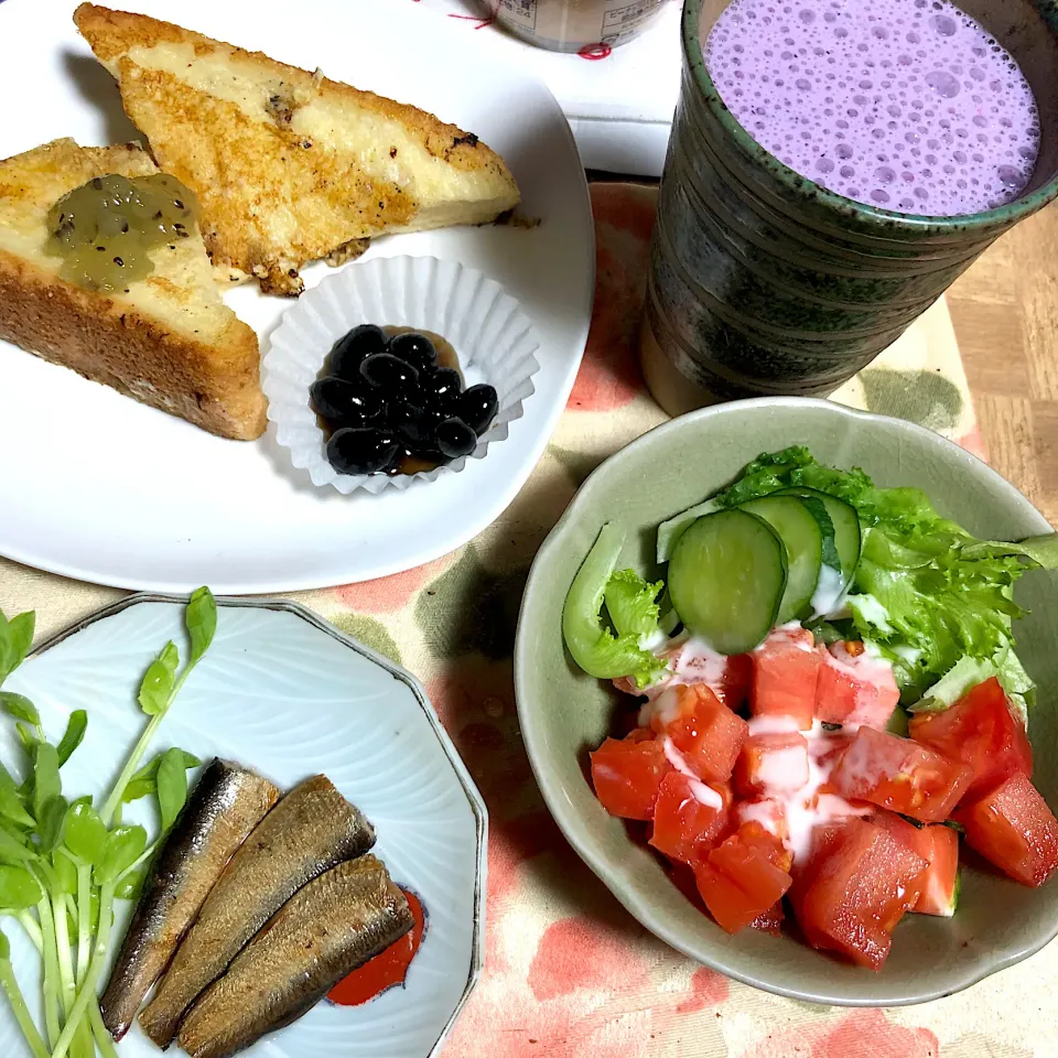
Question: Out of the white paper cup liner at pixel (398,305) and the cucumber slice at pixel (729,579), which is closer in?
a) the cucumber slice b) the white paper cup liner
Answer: a

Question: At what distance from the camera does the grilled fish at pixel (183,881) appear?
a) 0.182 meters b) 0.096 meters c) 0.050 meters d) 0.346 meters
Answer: d

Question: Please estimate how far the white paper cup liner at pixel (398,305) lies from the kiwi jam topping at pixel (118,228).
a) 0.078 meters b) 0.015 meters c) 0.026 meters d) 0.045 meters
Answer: a

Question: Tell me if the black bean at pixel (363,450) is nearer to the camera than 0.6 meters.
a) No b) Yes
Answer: b

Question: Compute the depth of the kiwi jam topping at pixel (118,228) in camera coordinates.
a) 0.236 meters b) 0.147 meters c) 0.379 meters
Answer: c

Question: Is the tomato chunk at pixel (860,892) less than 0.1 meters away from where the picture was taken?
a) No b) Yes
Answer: a

